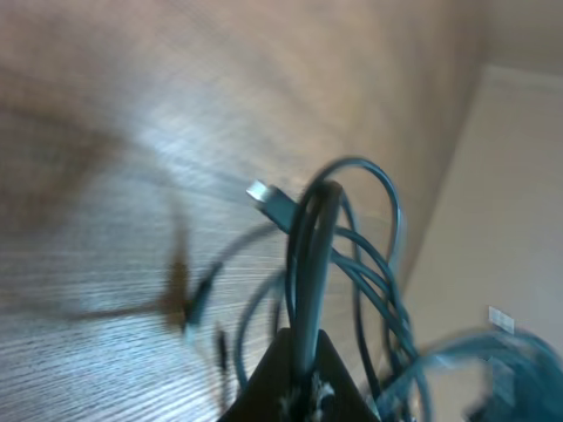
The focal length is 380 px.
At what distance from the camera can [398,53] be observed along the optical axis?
34.7 centimetres

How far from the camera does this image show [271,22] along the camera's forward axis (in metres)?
0.194

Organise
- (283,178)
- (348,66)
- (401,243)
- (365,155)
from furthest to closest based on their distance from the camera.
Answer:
(401,243) → (365,155) → (348,66) → (283,178)

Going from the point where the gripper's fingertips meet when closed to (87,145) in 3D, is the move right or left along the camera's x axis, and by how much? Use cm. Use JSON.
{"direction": "left", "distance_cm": 7.3}

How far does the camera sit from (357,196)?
375mm

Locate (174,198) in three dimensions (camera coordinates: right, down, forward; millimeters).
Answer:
(-49, -6, 179)

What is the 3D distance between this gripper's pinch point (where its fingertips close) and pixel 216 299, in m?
0.147

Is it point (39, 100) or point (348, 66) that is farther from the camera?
point (348, 66)

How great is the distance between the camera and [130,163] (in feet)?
0.506

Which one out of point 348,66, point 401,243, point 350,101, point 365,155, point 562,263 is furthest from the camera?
point 562,263

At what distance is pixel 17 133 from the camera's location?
119 millimetres

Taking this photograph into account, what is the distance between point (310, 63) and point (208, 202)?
10.9cm

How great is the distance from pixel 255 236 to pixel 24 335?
13.2 cm

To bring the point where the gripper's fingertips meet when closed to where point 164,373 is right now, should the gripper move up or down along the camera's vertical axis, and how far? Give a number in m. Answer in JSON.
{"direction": "down", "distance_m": 0.056}

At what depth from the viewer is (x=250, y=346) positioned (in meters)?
0.290

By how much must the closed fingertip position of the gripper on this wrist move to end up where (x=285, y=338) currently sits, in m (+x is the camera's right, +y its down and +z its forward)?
(-0.004, -0.006, -0.011)

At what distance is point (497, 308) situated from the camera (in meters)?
0.735

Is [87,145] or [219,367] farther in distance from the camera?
[219,367]

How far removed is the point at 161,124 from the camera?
16.0 centimetres

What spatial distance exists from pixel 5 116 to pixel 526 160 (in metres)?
0.849

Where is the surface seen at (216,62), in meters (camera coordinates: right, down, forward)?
(-0.029, -0.067, 0.173)

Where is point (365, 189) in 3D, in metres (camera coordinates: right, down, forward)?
(0.087, -0.022, 0.390)

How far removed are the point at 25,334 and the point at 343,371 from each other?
5.00 inches

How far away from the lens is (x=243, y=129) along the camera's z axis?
20.4 cm

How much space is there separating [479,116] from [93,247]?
2.727 ft

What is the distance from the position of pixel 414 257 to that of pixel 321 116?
0.593 metres
